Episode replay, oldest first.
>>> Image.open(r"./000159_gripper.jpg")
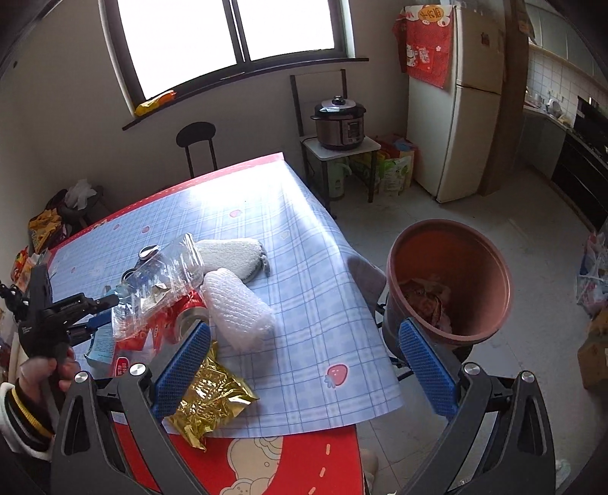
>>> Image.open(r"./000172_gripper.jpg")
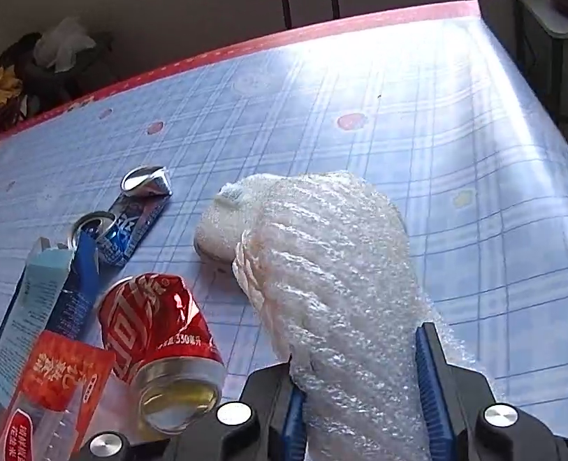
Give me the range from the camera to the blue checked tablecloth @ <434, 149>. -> About 31.0 cm
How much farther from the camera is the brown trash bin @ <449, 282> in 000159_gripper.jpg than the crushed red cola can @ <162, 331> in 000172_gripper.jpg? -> 22.8 cm
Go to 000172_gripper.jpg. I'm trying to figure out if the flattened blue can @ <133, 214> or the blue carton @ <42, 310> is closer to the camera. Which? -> The blue carton
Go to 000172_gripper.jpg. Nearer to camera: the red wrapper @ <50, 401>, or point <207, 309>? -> The red wrapper @ <50, 401>
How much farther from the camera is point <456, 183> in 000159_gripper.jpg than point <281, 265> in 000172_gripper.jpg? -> 120.7 cm
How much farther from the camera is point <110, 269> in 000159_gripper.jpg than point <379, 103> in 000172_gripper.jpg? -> 6.9 cm
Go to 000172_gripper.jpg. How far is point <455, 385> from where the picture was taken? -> About 8.3 cm
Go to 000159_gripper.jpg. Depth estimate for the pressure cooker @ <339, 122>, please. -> About 105.8 cm
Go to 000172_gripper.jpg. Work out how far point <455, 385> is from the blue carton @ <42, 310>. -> About 35.1 cm
